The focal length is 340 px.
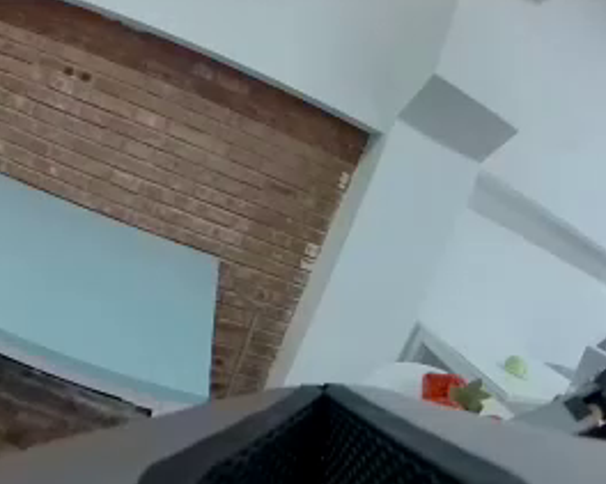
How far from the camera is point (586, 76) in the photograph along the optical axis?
127.7 cm

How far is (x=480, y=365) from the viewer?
4.001ft

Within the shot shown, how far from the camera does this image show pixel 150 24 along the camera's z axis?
3.102ft

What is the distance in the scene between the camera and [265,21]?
1.01 meters

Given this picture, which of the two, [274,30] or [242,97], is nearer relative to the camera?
[274,30]

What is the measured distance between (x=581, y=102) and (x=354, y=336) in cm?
154.2

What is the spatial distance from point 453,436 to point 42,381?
65.22 inches

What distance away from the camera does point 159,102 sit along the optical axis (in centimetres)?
113.5

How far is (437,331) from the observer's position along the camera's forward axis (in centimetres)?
146.4

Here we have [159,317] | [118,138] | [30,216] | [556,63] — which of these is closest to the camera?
[159,317]

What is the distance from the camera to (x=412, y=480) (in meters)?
0.07

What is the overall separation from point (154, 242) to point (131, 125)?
0.43 meters

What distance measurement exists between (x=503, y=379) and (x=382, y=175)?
0.91m

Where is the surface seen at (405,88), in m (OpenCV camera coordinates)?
(0.358, -0.543, 1.122)

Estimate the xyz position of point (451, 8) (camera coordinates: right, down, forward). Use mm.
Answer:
(495, -790, 966)

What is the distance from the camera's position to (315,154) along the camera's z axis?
1.30m

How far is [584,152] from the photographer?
54.39 inches

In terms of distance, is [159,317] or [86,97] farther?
[86,97]

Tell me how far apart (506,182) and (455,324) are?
2.363ft

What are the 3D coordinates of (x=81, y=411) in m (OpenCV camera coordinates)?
(-0.870, 0.673, 1.177)

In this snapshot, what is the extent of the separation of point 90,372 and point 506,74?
4.607 ft

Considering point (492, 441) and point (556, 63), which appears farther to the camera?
point (556, 63)

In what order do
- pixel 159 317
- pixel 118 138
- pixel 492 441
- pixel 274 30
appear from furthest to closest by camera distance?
pixel 118 138 → pixel 274 30 → pixel 159 317 → pixel 492 441
